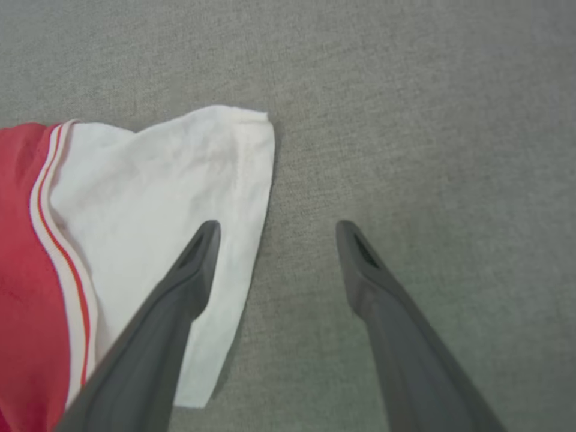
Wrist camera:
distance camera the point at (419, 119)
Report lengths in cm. 13.7 centimeters
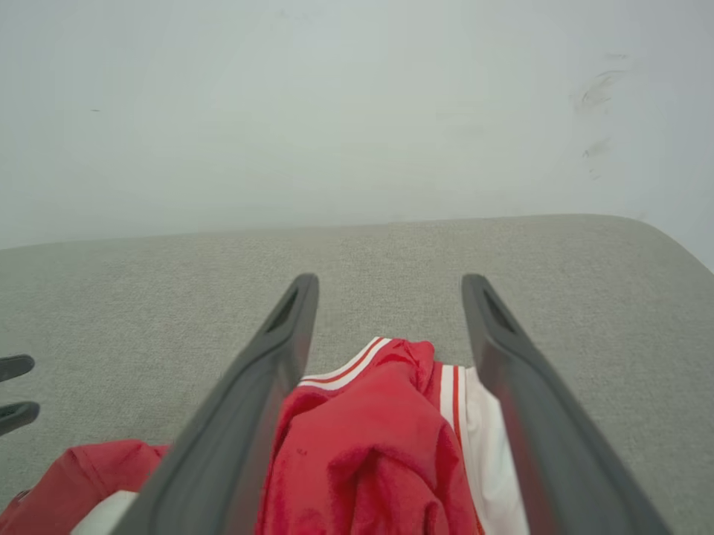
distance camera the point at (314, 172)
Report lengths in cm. 66.7 centimeters
